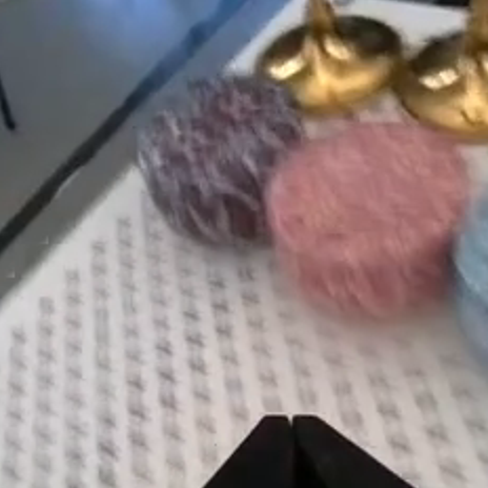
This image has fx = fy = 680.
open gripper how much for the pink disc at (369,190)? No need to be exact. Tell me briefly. Roughly 55 mm.
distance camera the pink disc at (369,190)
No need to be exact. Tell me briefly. Roughly 204 mm.
